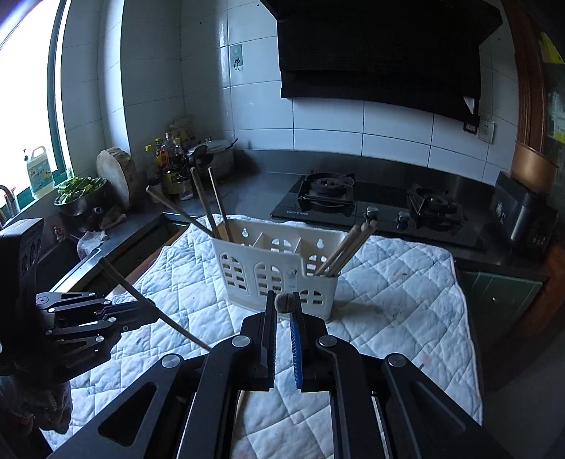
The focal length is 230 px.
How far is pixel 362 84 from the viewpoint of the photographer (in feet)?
2.42

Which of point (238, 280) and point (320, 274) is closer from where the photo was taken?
point (320, 274)

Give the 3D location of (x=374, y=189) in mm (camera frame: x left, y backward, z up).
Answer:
(-391, -893, 173)

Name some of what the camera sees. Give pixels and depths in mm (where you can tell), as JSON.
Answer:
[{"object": "chopping block", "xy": [115, 175], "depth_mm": 712}, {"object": "white quilted cloth", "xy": [408, 285], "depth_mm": 395}, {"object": "gas hob", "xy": [372, 204]}, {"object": "white plastic utensil holder", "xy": [277, 275], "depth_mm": 306}]

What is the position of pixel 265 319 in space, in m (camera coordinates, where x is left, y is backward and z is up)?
(0.008, -0.098, -0.042)

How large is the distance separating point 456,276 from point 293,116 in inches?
36.22

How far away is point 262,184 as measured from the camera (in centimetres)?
97.2

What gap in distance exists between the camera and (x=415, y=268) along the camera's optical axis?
437mm

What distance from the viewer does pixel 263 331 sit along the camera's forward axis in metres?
0.09

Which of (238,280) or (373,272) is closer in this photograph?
(238,280)

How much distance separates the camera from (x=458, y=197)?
32.47 inches

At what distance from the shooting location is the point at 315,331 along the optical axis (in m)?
0.09

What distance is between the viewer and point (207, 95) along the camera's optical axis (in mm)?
1021

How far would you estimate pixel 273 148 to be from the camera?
1.08 m

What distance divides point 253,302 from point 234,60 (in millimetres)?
1128

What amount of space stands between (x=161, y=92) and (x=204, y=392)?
1.30 meters

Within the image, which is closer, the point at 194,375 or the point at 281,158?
the point at 194,375

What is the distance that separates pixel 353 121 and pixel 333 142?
0.14 m
